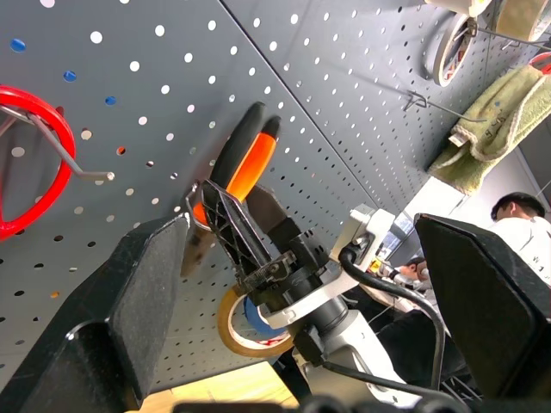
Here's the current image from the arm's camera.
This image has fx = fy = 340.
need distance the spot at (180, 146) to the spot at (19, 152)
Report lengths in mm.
100 millimeters
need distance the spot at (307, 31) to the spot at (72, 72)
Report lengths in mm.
175 millimeters
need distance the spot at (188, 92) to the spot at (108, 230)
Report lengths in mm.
116 millimeters
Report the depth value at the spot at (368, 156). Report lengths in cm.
50 centimeters
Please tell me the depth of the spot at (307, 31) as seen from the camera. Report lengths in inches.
11 inches
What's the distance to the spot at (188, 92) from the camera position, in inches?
9 inches
